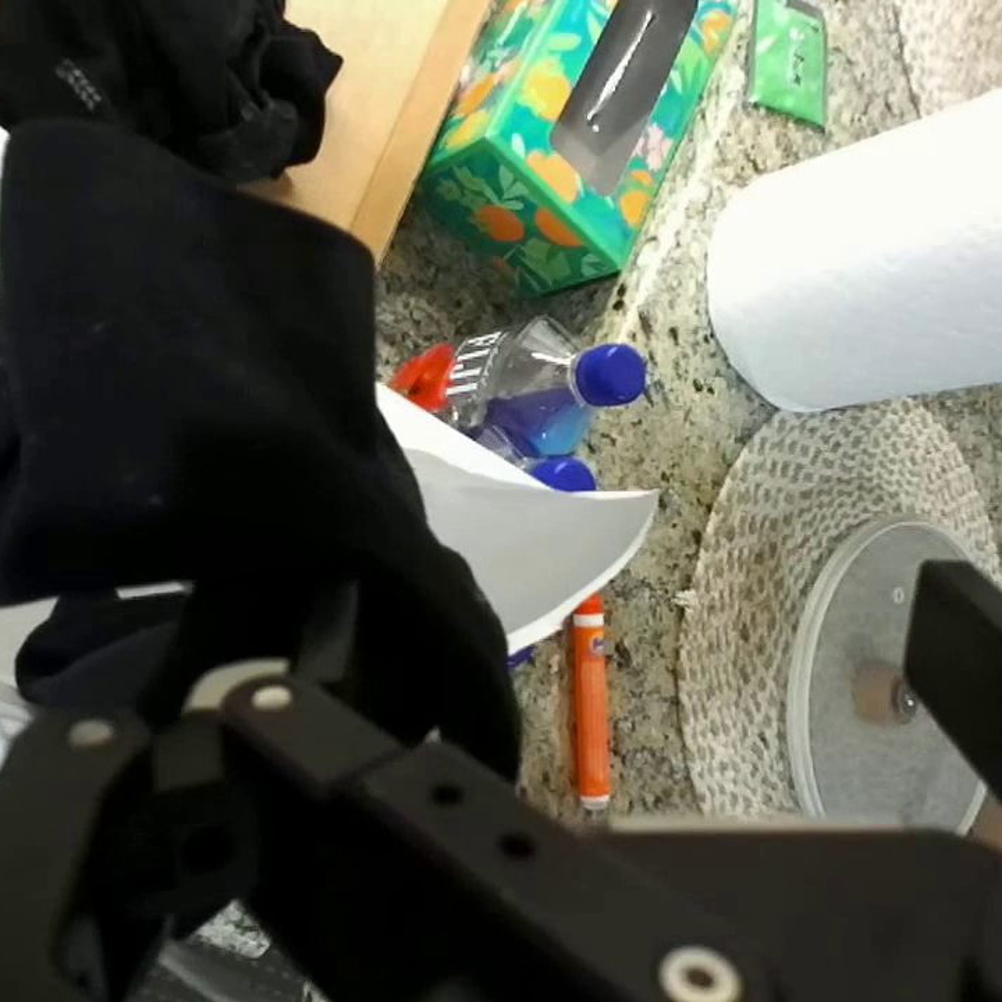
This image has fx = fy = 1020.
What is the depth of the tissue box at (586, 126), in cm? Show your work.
Physical span ≈ 13.8 cm
Edges: (463, 71), (668, 163)
Span in pixels = √((668 − 463)² + (163 − 71)²) = 225 px
Depth = focal length × physical span / span in pixels = 1020 × 13.8 / 225 = 62.6 cm
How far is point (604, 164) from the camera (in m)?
0.61
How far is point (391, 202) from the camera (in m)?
0.59
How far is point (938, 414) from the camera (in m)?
0.77
